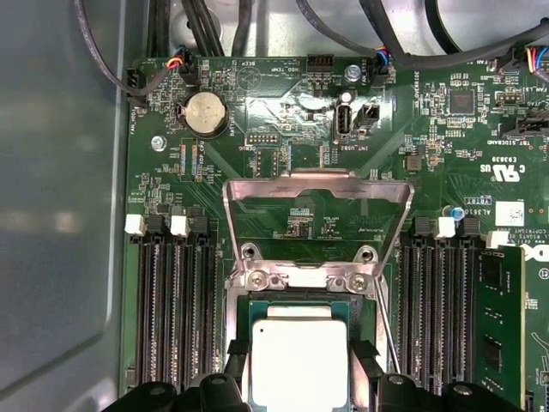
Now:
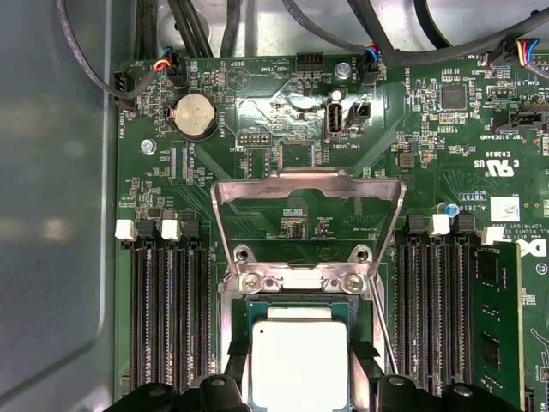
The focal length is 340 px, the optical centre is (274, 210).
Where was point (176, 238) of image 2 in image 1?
[184, 234]
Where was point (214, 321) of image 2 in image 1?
[219, 317]
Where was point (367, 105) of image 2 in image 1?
[376, 107]
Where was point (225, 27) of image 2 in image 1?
[236, 26]
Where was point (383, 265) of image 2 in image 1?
[388, 266]
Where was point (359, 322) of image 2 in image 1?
[361, 321]
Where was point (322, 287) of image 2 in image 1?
[327, 286]
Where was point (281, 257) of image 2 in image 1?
[288, 256]
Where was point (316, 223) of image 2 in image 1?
[322, 223]
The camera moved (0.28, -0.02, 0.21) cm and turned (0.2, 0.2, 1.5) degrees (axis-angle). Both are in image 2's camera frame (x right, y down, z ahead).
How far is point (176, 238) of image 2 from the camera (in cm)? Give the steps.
Same point in image 1: (184, 234)
Lens distortion: small
With the camera's turn undone = (184, 234) rotated by (-0.2, -0.2, -1.5) degrees = (183, 238)
Shift in x = 183 - 176 = 7 px, too small to triangulate
Depth by eye ≈ 14.7 cm
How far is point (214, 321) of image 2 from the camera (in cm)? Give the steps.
Same point in image 1: (219, 317)
Lens distortion: small
With the camera's turn undone = (219, 317) rotated by (-0.2, -0.2, -1.5) degrees = (221, 320)
Shift in x = 221 - 214 = 7 px, too small to triangulate
Depth by eye ≈ 16.0 cm
